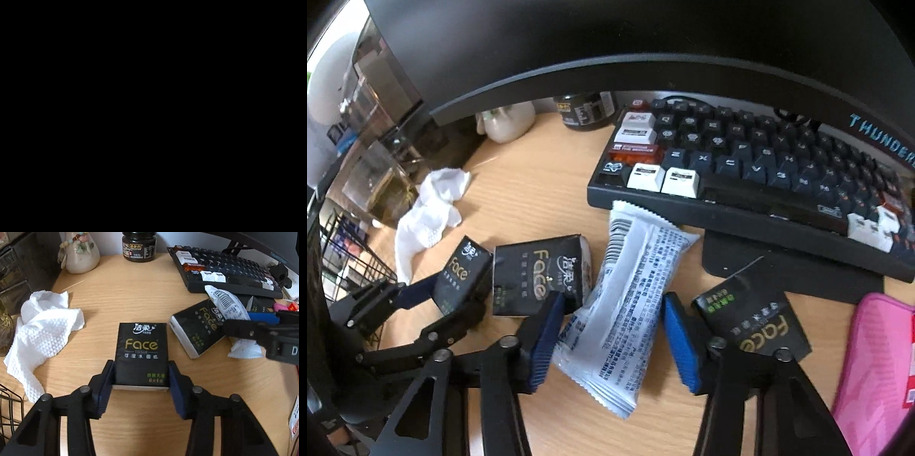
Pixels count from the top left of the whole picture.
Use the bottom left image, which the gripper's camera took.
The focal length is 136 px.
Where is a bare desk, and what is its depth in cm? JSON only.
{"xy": [130, 292], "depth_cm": 18.8}
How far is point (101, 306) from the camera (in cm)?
17.4
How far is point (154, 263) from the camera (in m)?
0.239
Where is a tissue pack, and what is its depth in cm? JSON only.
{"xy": [141, 348], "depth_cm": 11.8}
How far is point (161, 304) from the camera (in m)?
0.176
